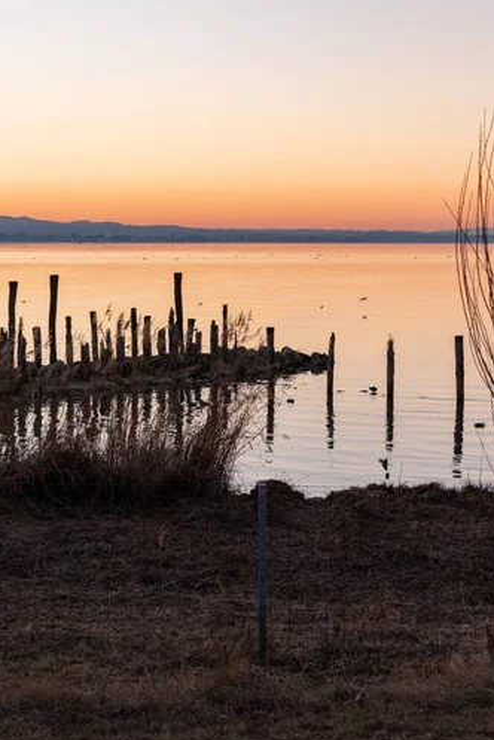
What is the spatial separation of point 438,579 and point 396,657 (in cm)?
281

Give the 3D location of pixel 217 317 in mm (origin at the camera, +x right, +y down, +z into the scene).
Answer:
(-1775, -3185, 74529)

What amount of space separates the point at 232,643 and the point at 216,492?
18.7ft

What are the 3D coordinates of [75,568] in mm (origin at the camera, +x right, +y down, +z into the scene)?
(-1688, 1944, 11972)

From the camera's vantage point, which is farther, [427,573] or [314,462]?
[314,462]

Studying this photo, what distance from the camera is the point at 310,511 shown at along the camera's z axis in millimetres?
14856

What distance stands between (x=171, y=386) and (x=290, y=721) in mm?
33810

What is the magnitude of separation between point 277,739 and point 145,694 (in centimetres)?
107

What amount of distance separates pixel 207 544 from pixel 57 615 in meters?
2.88

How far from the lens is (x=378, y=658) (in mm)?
9009

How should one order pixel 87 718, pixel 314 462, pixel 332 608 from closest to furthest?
pixel 87 718 → pixel 332 608 → pixel 314 462

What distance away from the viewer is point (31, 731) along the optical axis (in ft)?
23.6

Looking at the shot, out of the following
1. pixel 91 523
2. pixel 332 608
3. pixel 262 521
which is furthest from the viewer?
pixel 91 523

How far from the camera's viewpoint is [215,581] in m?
11.6

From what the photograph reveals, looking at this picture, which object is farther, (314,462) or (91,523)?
(314,462)

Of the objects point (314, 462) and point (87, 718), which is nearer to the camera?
point (87, 718)

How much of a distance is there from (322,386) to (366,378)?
324 centimetres

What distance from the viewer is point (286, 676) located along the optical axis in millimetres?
8527

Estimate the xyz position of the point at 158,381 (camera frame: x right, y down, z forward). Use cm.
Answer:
(-301, 41, 4142)

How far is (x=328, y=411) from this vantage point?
37312mm

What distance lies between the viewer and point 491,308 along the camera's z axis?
343 inches

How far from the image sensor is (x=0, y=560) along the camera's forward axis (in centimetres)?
1210

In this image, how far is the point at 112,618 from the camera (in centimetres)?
1027
